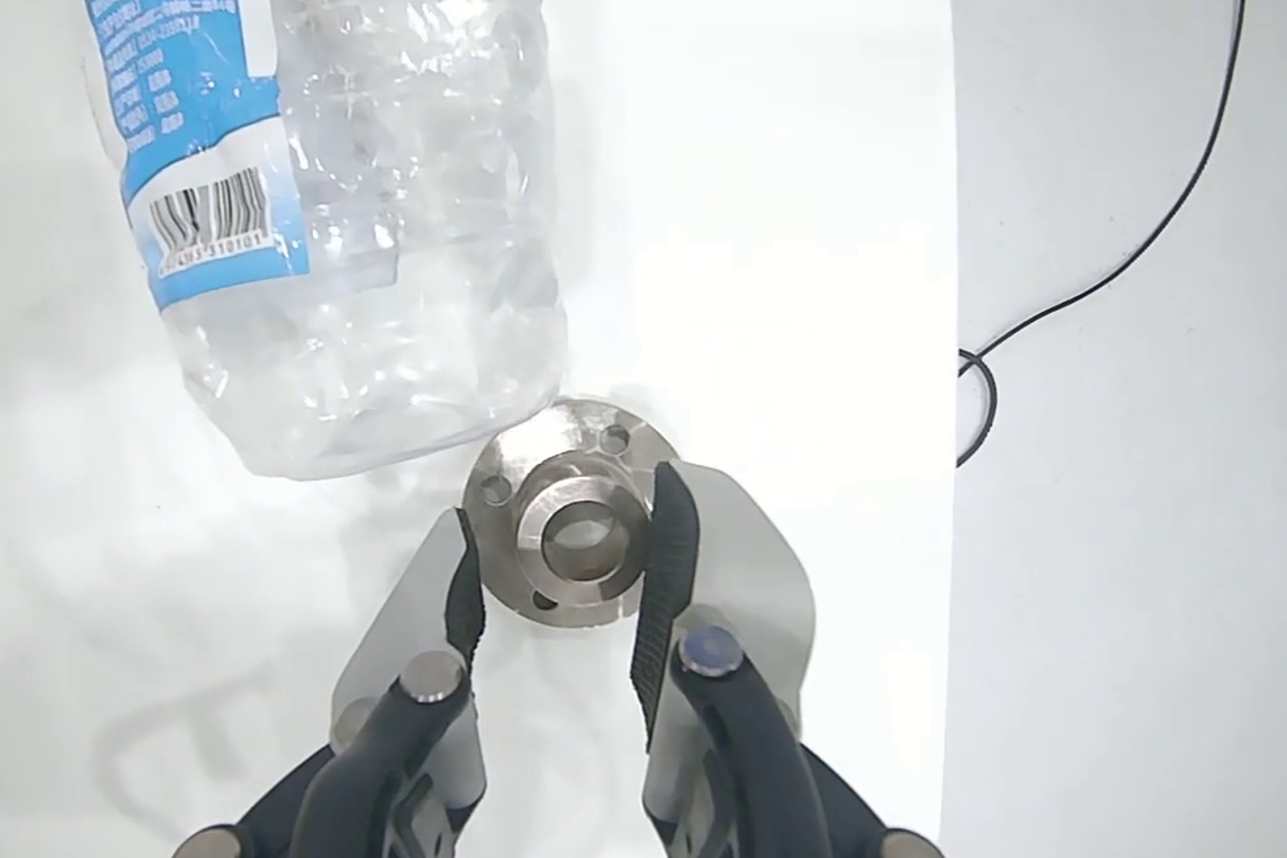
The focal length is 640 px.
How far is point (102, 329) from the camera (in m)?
0.142
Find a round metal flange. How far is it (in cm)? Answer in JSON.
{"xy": [557, 501], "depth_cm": 11.7}
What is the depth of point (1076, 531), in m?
0.796
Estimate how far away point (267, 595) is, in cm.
16.2
